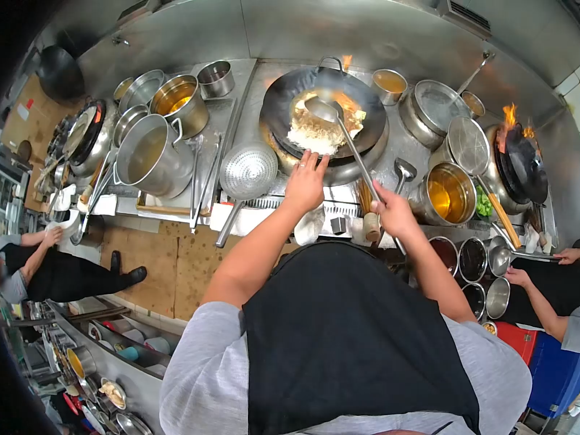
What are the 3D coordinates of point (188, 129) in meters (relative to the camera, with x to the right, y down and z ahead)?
(-0.446, -0.367, 0.832)

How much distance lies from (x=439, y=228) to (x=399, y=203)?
1.610ft

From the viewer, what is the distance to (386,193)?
19.14 inches

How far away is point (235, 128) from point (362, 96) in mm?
557

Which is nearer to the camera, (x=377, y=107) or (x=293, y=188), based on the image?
(x=293, y=188)

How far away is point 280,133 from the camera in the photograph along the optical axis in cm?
74.2

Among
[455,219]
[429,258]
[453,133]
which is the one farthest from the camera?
[455,219]

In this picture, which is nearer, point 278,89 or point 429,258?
point 429,258

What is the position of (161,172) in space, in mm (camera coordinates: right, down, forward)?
(-451, -151, 668)

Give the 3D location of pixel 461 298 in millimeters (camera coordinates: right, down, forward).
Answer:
(354, 178, 346)

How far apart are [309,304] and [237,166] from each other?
736 mm

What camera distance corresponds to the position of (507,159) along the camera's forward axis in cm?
70.6

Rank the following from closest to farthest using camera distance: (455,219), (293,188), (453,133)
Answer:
(293,188)
(453,133)
(455,219)

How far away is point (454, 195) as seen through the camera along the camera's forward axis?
74.3cm

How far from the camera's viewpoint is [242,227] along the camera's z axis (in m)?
0.78

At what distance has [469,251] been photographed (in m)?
0.63

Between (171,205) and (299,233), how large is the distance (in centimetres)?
54.4

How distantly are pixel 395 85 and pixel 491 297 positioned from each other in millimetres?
1113

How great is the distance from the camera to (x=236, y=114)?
0.90m

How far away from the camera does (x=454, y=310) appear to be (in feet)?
1.11

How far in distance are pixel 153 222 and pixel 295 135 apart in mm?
1440

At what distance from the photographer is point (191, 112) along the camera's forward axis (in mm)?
755

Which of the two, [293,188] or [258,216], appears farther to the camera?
[258,216]
